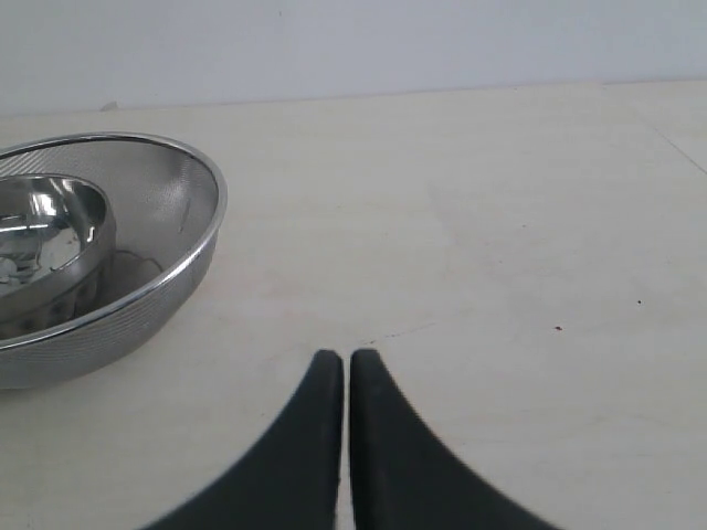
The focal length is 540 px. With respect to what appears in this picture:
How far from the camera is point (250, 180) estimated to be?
19.89 inches

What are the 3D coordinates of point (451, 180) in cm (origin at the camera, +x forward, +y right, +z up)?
(49.9, 9.1, 5.3)

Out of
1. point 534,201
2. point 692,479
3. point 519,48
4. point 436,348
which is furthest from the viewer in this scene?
point 519,48

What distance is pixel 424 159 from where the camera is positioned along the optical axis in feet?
1.745

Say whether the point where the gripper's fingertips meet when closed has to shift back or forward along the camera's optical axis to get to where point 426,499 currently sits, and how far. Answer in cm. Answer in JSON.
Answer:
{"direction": "back", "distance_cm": 5.5}

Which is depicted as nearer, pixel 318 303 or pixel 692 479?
pixel 692 479

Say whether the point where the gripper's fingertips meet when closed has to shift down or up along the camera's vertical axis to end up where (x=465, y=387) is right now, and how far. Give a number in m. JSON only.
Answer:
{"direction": "down", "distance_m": 0.052}

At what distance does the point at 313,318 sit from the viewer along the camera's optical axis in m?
0.355

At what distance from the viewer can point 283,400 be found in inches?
11.93

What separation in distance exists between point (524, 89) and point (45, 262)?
0.553m

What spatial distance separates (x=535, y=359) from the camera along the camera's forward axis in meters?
0.325

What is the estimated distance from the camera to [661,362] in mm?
319

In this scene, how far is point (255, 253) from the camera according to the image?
0.414 metres

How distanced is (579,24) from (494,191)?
0.302 metres

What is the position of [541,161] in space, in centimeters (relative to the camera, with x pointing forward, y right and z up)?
(52.2, 18.1, 7.3)

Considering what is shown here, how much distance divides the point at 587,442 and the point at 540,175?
0.281 m

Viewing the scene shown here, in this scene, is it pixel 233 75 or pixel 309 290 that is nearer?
pixel 309 290

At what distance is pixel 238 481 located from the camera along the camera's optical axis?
6.8 centimetres

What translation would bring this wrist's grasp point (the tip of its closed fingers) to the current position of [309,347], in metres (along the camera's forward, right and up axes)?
(0.214, -0.025, -0.035)

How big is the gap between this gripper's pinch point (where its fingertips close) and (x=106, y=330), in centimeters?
19.6

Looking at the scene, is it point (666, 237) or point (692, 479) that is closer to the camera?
point (692, 479)

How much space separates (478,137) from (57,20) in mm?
459

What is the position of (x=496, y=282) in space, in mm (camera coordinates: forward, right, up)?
(383, 102, -31)

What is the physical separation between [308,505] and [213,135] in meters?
0.560

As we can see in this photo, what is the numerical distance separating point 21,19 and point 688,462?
68.3 cm

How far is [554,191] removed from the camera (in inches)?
18.85

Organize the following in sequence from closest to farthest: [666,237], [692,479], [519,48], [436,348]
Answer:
[692,479] → [436,348] → [666,237] → [519,48]
